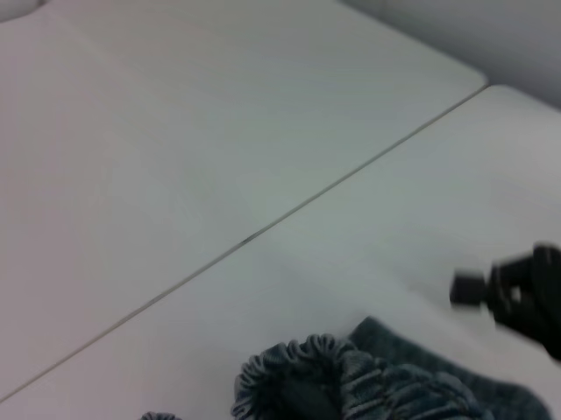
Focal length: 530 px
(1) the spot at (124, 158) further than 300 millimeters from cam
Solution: Yes.
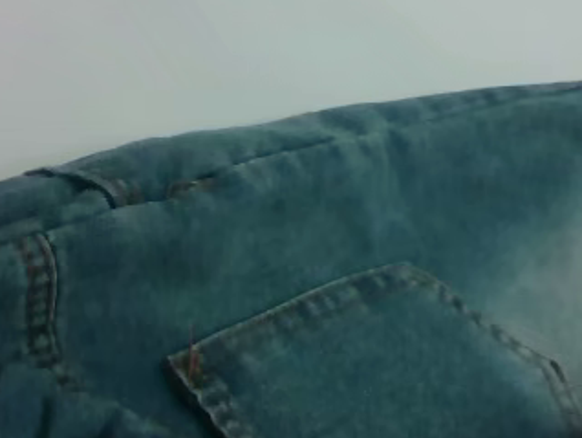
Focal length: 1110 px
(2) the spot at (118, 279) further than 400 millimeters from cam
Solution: No.
